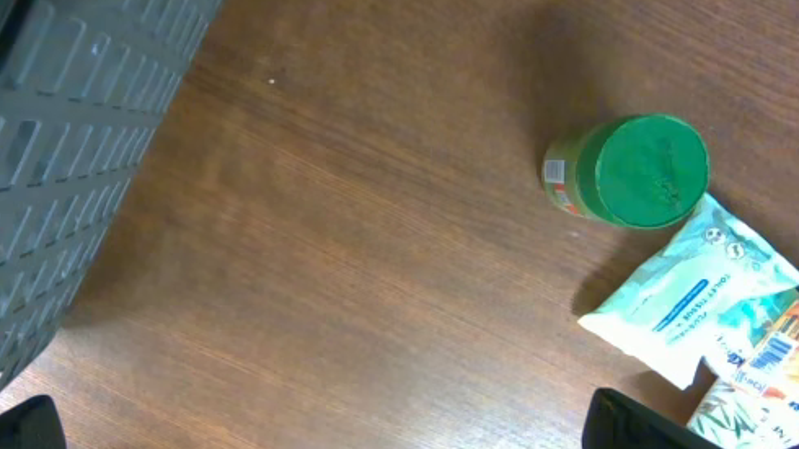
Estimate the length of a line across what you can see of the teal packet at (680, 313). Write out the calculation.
Real span ≈ 11.4 cm
Edges: (636, 357), (758, 236)
Span in the image = √((758 − 636)² + (357 − 236)²) = 172 px
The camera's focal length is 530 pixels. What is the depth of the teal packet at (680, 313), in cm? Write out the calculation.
Distance from the camera = focal length × real span ÷ span in the image = 530 × 11.4 ÷ 172 = 35.1 cm
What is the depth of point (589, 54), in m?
0.37
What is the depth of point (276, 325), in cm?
40.0
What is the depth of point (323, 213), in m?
0.39
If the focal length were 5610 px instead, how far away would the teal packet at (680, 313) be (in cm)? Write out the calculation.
Distance from the camera = focal length × real span ÷ span in the image = 5610 × 11.4 ÷ 172 = 371.8 cm
